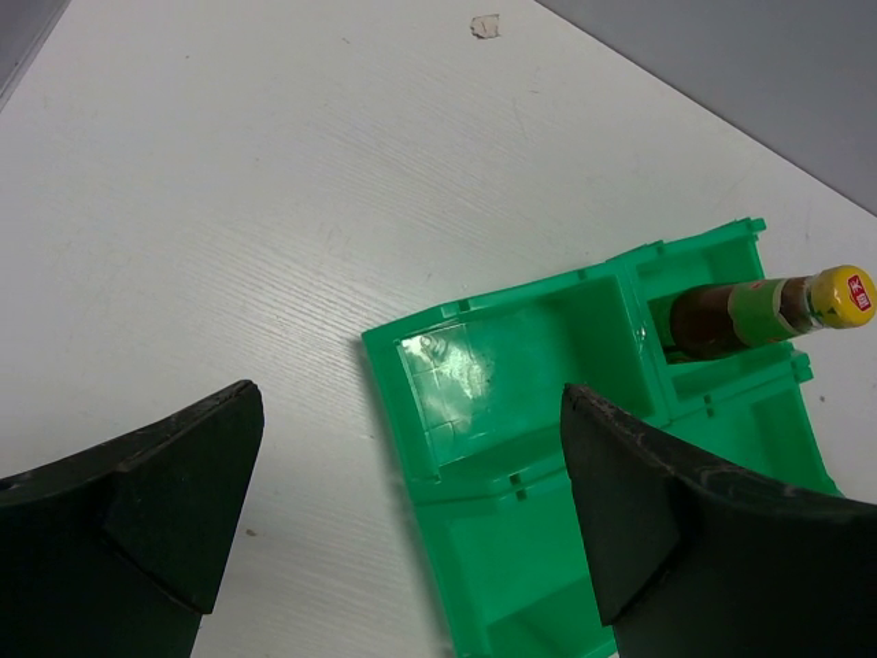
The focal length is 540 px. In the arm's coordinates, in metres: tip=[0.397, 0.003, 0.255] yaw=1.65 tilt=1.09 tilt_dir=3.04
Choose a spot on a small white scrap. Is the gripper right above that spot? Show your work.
Small white scrap: at (485, 26)
Going straight down, the gripper lands at: (310, 416)
Offset right in the image ≈ 0.129 m
Offset up in the image ≈ 0.328 m
Image right, in the arm's axes = (cos(yaw), sin(yaw)) = (cos(1.65), sin(1.65)) = (-0.079, 0.997)
Image up, in the arm's axes = (-sin(yaw), cos(yaw)) = (-0.997, -0.079)
Move = offset right × image right + offset up × image up = 0.129 × (-0.079, 0.997) + 0.328 × (-0.997, -0.079) = (-0.337, 0.103) m
Goal = tip + move = (0.397, 0.003) + (-0.337, 0.103) = (0.060, 0.106) m
Length of the move = √((-0.337)² + 0.103²) = 0.352 m
Lined up (within 0.02 m)? 0.352 ≥ 0.02, so no
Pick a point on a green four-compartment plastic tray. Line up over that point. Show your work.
Green four-compartment plastic tray: at (473, 370)
Going straight down, the gripper lands at: (310, 416)
Offset right in the image ≈ 0.119 m
Offset up in the image ≈ 0.036 m
Image right, in the arm's axes = (cos(yaw), sin(yaw)) = (cos(1.65), sin(1.65)) = (-0.079, 0.997)
Image up, in the arm's axes = (-sin(yaw), cos(yaw)) = (-0.997, -0.079)
Move = offset right × image right + offset up × image up = 0.119 × (-0.079, 0.997) + 0.036 × (-0.997, -0.079) = (-0.045, 0.116) m
Goal = tip + move = (0.397, 0.003) + (-0.045, 0.116) = (0.352, 0.119) m
Length of the move = √((-0.045)² + 0.116²) = 0.124 m
Lined up before moving (within 0.02 m)? 0.124 ≥ 0.02, so no
